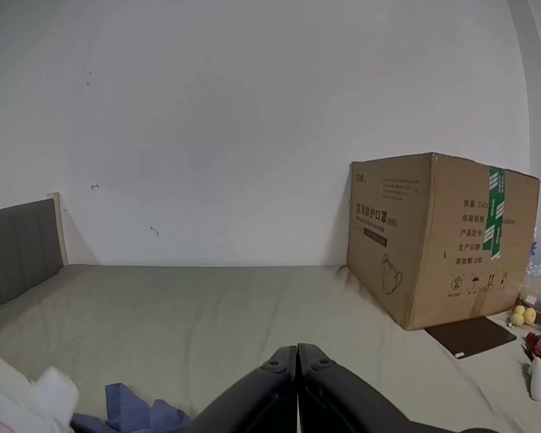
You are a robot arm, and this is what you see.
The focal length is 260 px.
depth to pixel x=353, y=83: 107 centimetres
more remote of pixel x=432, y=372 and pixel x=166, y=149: pixel x=166, y=149
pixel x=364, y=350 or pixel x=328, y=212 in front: pixel x=364, y=350
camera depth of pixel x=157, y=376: 44 centimetres
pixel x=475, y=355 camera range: 43 centimetres
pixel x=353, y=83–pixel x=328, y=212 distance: 63 centimetres
